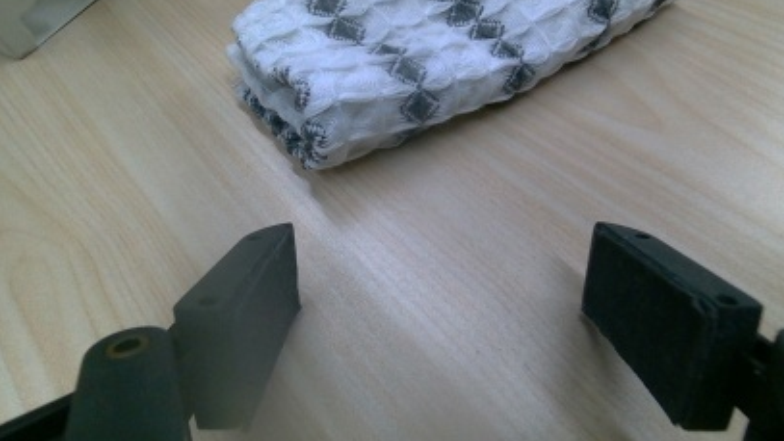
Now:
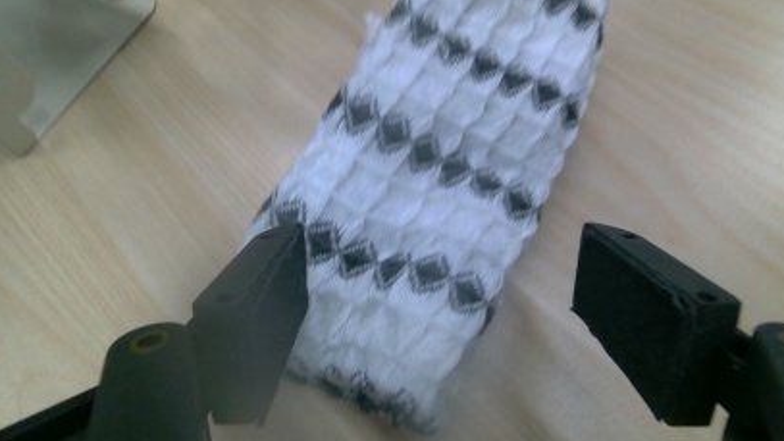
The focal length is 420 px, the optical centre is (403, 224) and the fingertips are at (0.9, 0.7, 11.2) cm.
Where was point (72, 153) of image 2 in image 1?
[67, 57]
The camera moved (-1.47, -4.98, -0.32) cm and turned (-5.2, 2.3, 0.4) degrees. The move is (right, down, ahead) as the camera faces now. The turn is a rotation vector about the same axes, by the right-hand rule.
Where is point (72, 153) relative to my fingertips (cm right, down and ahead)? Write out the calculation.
Match in image 1: (67, 57)
Lens distortion: small
Without the rotation = (67, 57) rotated by (5.2, -2.3, -0.4) degrees = (22, 7)
Parallax in y = 7 - 153 = -146 px
Pixels from centre = 7 - 224 = -217 px
Depth = (focal length × move down - pixels from centre × move ahead) / parallax = (420 × (-4.98) - (-217) × (-0.32)) / (-146) = (-2091.6 - 69.44) / (-146) = -2161.04 / (-146) = 14.8 cm
Right of the camera ≈ -11.8 cm
Down from the camera ≈ -2.6 cm
Offset = (right, down, depth) - fingertips = (-11.8, -2.6, 14.8) - (0.9, 0.7, 11.2) = (-12.7, -3.3, 3.6) cm
Between the fingers? no
